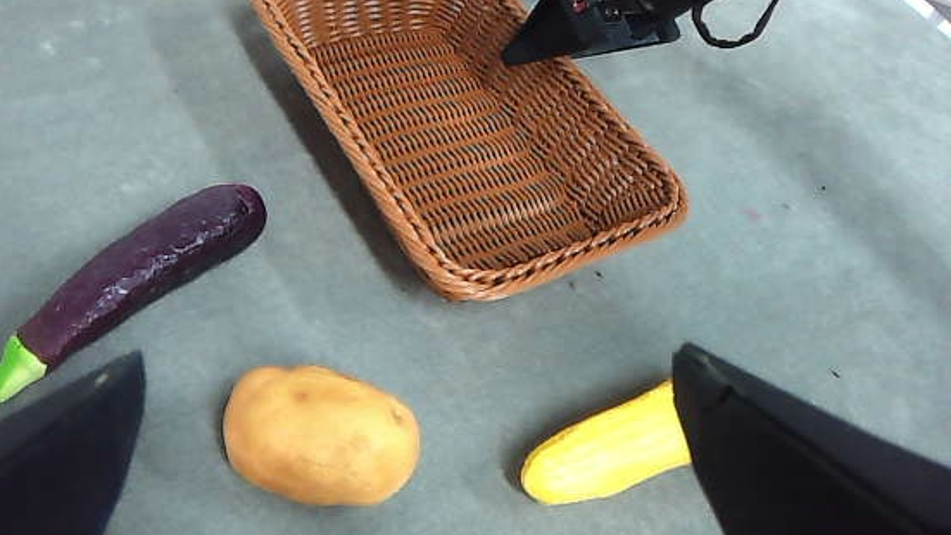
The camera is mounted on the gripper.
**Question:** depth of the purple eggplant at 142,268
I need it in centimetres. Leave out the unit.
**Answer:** 40.4

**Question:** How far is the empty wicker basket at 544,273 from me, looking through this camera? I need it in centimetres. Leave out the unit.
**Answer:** 42.9

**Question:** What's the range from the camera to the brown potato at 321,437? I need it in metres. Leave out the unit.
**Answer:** 0.347

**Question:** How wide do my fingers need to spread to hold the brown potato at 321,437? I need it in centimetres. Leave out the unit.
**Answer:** 5.9

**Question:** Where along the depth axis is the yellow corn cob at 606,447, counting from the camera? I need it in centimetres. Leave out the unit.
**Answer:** 39.9

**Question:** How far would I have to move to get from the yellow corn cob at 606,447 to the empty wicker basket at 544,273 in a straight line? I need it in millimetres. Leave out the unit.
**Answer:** 95

